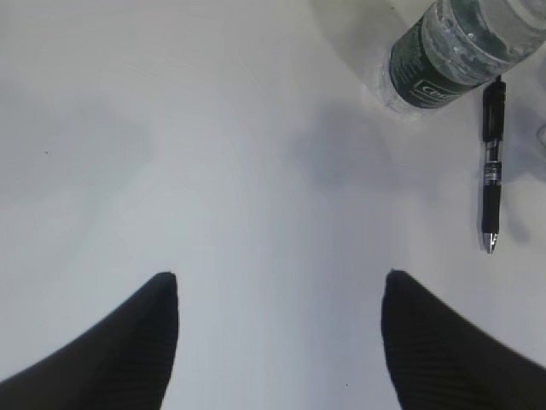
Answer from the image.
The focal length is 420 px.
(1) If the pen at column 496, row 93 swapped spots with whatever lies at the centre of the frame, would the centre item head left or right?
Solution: right
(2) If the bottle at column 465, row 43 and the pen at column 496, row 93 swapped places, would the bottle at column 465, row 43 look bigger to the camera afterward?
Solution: no
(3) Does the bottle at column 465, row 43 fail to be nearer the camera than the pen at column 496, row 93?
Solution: no
